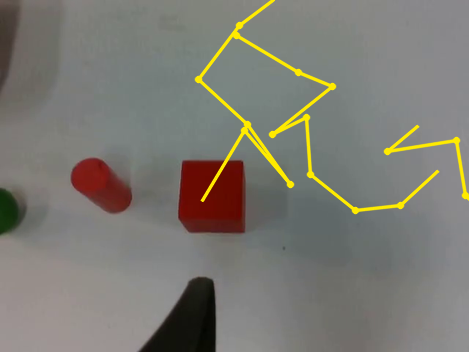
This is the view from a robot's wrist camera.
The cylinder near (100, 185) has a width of 1 in.
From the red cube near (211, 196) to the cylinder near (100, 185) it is 3 in.
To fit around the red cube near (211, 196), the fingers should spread 2 in.
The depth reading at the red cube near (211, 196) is 13 in.
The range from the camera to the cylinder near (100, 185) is 13 in.
